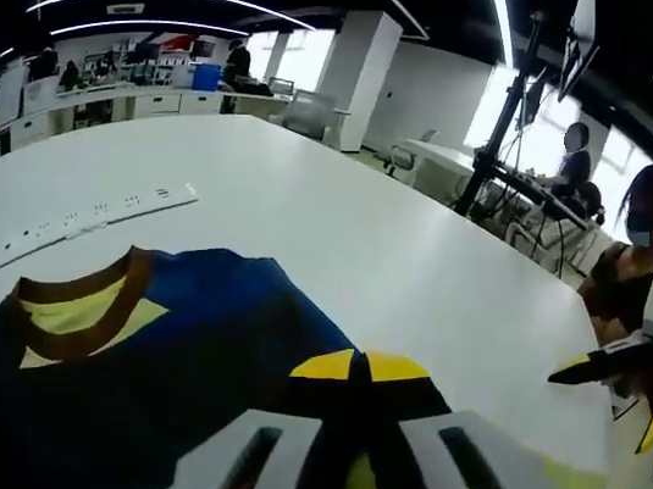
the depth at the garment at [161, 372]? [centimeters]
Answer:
approx. 10.6 centimeters
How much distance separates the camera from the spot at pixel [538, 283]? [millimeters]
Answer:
approx. 324 millimeters
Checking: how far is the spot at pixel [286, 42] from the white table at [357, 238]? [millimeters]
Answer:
approx. 6546 millimeters
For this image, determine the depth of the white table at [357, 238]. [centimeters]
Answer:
approx. 29.1 centimeters
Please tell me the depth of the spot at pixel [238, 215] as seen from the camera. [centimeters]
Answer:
approx. 26.9 centimeters
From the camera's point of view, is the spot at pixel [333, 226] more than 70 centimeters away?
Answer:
no
